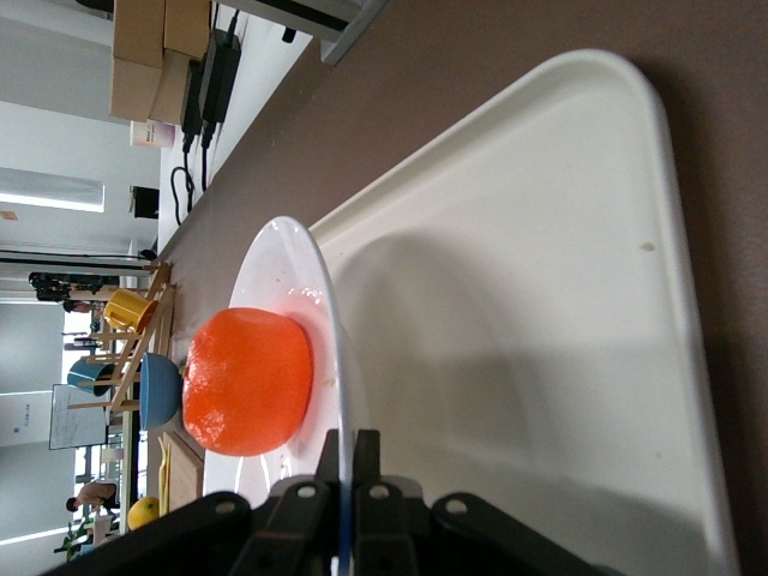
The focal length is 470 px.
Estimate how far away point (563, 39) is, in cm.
15.8
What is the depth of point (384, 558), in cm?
8.8
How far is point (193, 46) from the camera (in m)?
0.72
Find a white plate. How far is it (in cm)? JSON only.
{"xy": [283, 281], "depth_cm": 22.9}
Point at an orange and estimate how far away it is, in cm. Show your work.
Location: (249, 363)
Opposite edges: (236, 454), (259, 310)
Apparent size = sqrt((259 - 236)**2 + (454 - 310)**2) = 146 px
Real size ~ 6.5 cm
Distance = focal length * real size / apparent size = 470 * 6.5 / 146 = 20.9 cm
